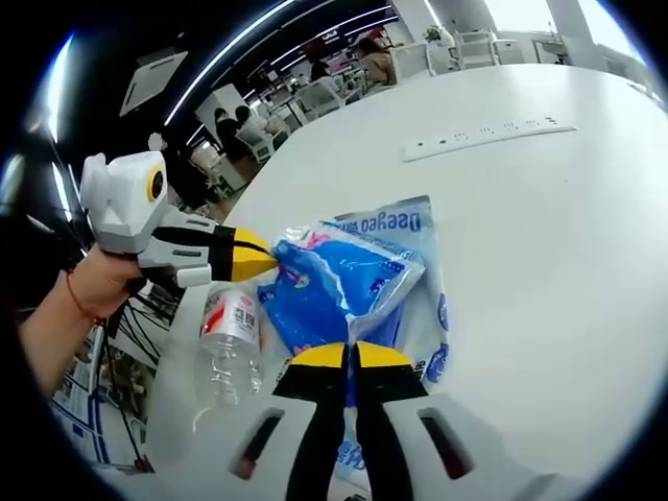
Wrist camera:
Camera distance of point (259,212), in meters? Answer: 0.40 meters
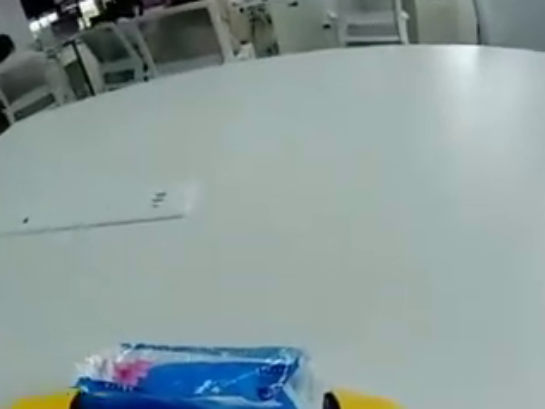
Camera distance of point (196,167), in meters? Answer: 0.42 meters
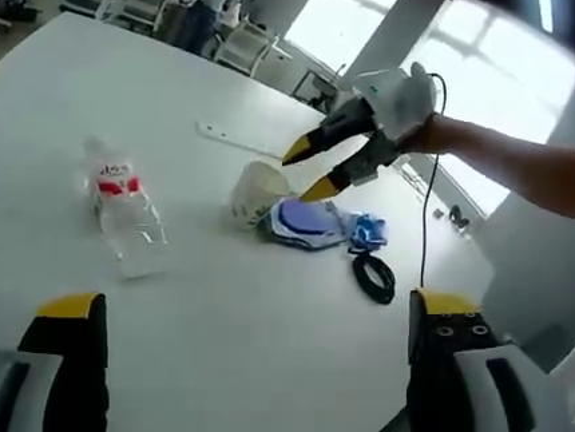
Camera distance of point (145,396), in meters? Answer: 0.17 meters
